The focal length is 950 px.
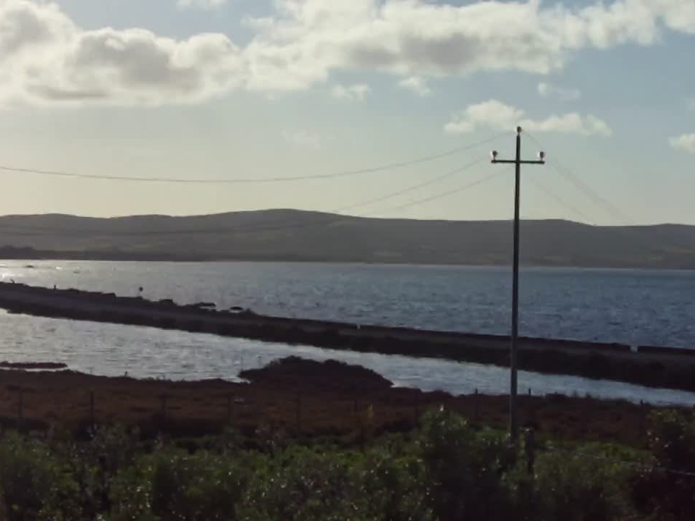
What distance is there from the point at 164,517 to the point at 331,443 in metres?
21.6

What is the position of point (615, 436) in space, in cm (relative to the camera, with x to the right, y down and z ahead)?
(1103, 726, 3851)

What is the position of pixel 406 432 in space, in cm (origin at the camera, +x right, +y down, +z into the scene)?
(238, 693, 3809)

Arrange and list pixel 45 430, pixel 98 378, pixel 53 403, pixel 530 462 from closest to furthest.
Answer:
pixel 530 462 < pixel 45 430 < pixel 53 403 < pixel 98 378

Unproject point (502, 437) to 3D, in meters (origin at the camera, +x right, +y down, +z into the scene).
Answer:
(2.38, 2.72, 14.44)

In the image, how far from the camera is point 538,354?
78.0m

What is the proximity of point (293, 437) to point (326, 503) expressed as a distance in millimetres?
23674

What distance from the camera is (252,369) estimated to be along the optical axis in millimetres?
69886

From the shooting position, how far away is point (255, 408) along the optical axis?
46.3 meters

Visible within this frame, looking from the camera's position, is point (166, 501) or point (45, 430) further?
point (45, 430)

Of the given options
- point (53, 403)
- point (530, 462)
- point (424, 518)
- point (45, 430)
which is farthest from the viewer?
point (53, 403)

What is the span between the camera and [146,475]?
531 inches

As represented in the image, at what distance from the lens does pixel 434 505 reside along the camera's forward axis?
13.7 m

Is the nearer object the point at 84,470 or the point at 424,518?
the point at 424,518

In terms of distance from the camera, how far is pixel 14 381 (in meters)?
56.7

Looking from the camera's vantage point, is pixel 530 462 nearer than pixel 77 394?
Yes

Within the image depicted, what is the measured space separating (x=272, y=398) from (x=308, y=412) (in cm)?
676

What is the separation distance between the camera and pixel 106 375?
67.0 m

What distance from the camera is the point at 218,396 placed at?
51081 mm

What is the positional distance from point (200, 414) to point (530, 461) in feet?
93.8

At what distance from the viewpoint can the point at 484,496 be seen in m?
13.8

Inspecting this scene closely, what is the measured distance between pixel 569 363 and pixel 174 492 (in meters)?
64.8

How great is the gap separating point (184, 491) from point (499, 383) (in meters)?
54.9
